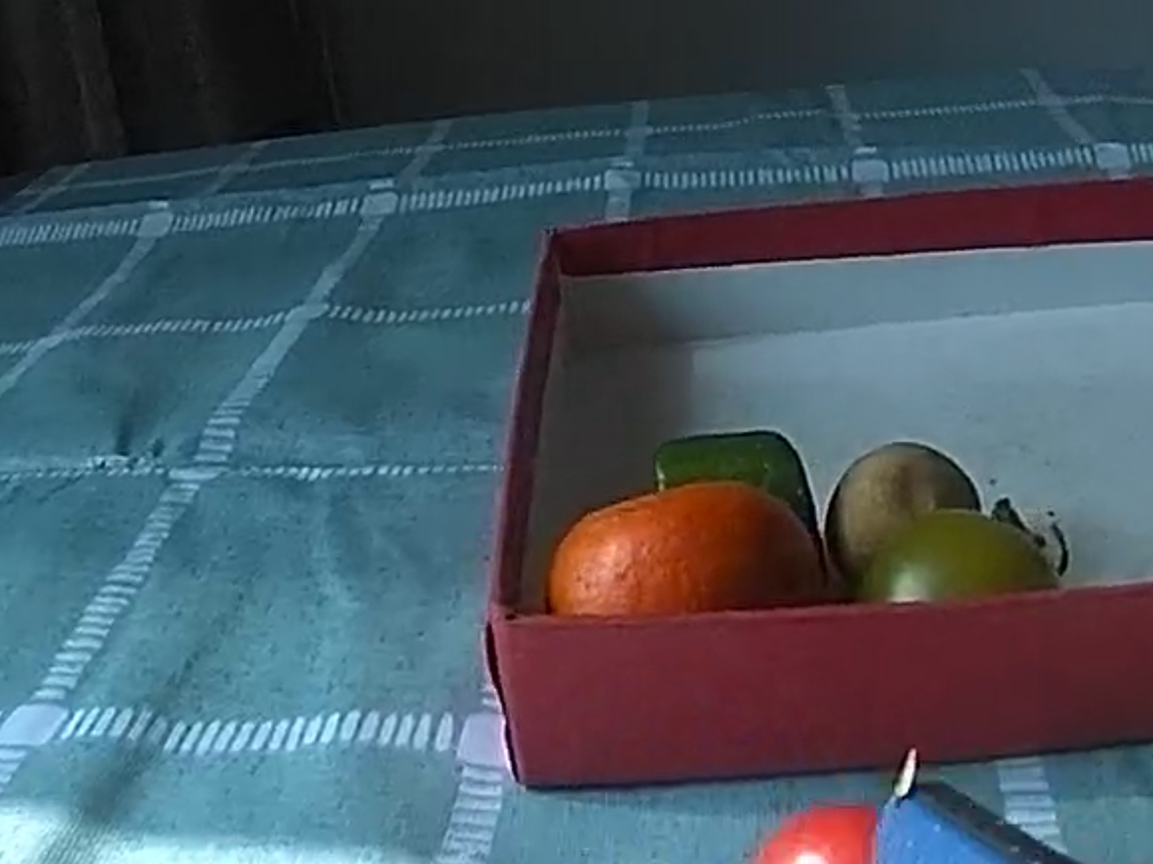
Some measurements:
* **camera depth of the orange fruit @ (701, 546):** 0.231 meters.
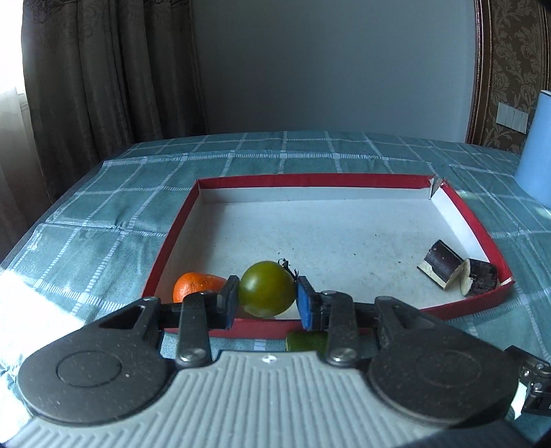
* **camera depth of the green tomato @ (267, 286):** 0.121 meters.
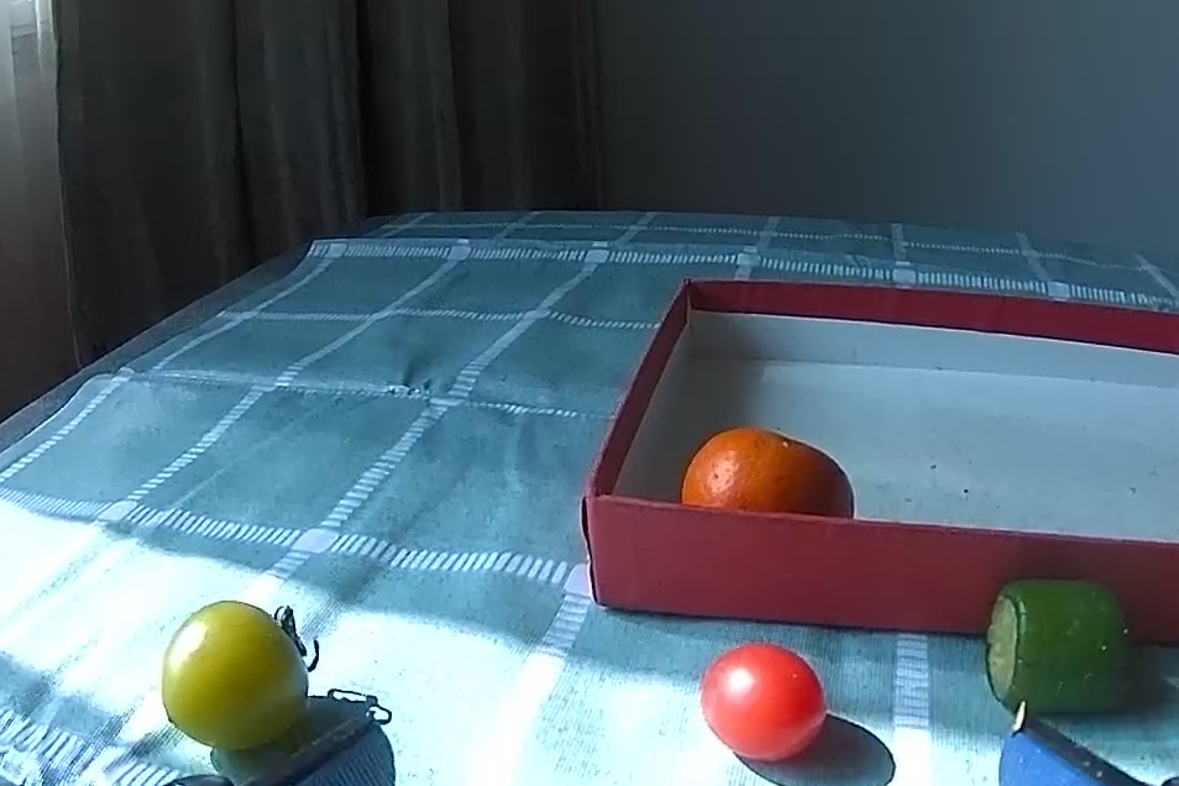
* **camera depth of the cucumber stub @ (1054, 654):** 0.199 meters.
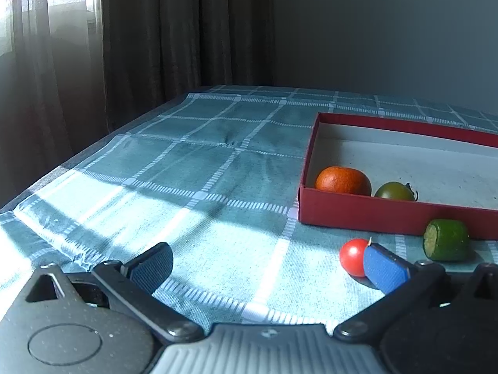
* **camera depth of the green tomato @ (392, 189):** 0.218 meters.
